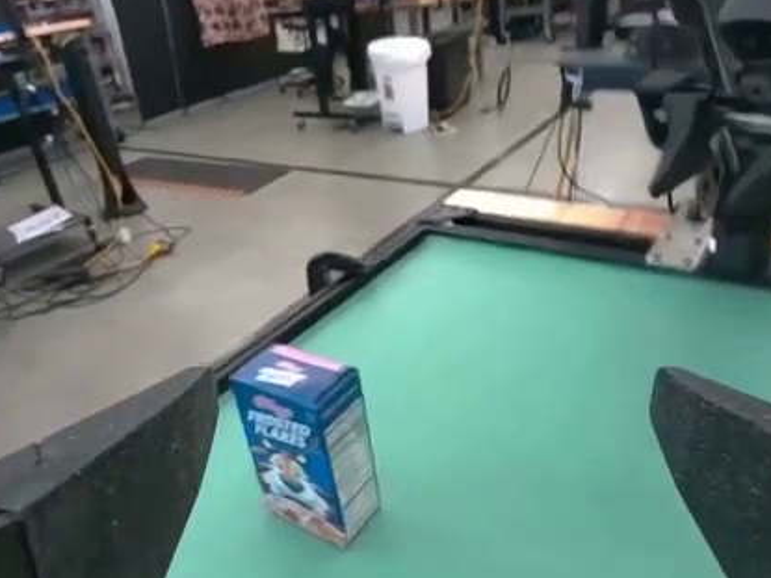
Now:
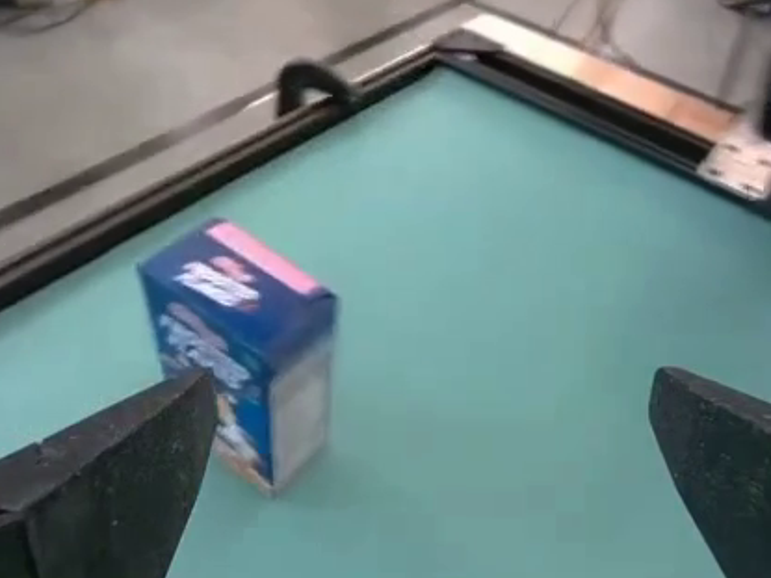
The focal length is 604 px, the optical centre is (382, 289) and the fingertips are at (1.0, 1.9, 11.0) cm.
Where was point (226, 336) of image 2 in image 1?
[291, 405]
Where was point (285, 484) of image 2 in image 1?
[353, 534]
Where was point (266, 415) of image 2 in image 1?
[328, 461]
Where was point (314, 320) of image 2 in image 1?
[347, 385]
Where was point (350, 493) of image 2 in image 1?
[405, 536]
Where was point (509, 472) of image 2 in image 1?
[529, 502]
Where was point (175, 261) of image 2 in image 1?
[253, 368]
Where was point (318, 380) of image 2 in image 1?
[362, 439]
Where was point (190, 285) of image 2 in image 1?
[264, 380]
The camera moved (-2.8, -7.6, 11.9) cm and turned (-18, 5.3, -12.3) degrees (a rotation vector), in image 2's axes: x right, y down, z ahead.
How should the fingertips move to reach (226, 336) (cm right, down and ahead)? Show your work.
Same point in image 1: (291, 405)
Lens distortion: small
With the camera's turn undone = (291, 405) rotated by (18, -5.3, 12.3) degrees = (231, 187)
Shift in y = 187 − 336 = -149 px
Pixels from centre = 187 − 289 = -102 px
Depth = (focal length × move down − pixels from centre × move ahead) / shift = (604 × (-7.6) − (-102) × 11.9) / (-149) = (-4590.4 − (-1213.8)) / (-149) = -3376.6 / (-149) = 22.7 cm
Right of the camera = (x − centre x) × depth / focal length = (226 − 382) × 22.7 / 604 = -5.9 cm
Down from the camera = (y − centre y) × depth / focal length = (336 − 289) × 22.7 / 604 = 1.8 cm
Offset = (right, down, depth) − fingertips = (-5.9, 1.8, 22.7) − (1.0, 1.9, 11.0) = (-6.9, -0.1, 11.7) cm
Between the fingers? no
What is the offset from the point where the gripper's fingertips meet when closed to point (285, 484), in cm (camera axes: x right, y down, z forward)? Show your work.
Same point in image 1: (353, 534)
Lens distortion: small
With the camera's turn undone = (353, 534) rotated by (18, -5.3, 12.3) degrees = (271, 318)
Shift in y = 318 − 484 = -166 px
Pixels from centre = 318 − 289 = 29 px
Depth = (focal length × move down − pixels from centre × move ahead) / shift = (604 × (-7.6) − 29 × 11.9) / (-166) = (-4590.4 − 345.1) / (-166) = -4935.5 / (-166) = 29.7 cm
Right of the camera = (x − centre x) × depth / focal length = (285 − 382) × 29.7 / 604 = -4.8 cm
Down from the camera = (y − centre y) × depth / focal length = (484 − 289) × 29.7 / 604 = 9.6 cm
Offset = (right, down, depth) − fingertips = (-4.8, 9.6, 29.7) − (1.0, 1.9, 11.0) = (-5.8, 7.7, 18.7) cm
Between the fingers? no
